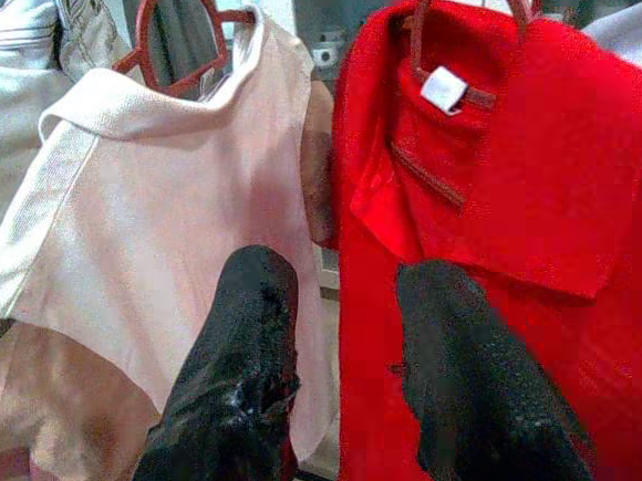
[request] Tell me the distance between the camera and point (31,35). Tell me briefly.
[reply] 31 centimetres, roughly.
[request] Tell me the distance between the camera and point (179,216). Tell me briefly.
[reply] 30 centimetres, roughly.
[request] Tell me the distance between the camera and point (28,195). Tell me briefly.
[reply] 20 centimetres, roughly.
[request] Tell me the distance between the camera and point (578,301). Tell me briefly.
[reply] 23 centimetres, roughly.
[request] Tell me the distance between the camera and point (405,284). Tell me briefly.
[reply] 10 centimetres, roughly.
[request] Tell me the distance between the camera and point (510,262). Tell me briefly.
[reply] 23 centimetres, roughly.
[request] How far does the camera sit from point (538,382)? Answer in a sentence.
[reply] I'd say 6 centimetres.
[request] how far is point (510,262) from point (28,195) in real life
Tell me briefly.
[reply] 24 centimetres or so.
